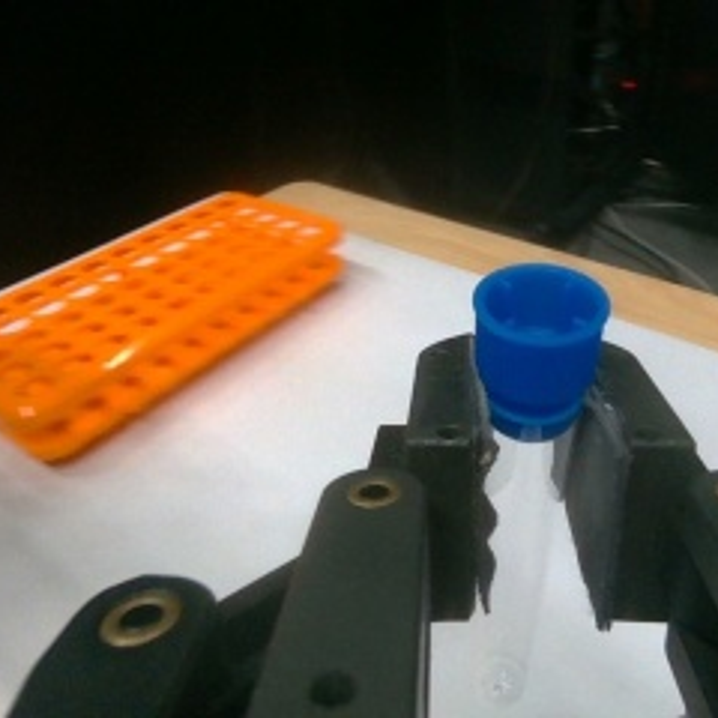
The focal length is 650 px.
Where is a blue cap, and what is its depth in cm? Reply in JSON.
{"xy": [542, 306], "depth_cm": 8.4}
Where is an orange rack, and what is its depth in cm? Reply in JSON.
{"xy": [67, 351], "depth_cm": 35.4}
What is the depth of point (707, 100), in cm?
168.0
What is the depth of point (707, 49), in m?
1.656
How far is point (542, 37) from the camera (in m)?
1.413
